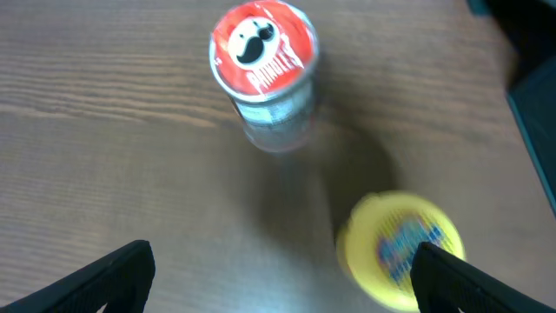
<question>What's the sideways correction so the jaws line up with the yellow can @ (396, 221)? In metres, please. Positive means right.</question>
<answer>0.059</answer>
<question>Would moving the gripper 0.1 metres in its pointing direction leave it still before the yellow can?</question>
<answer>nope</answer>
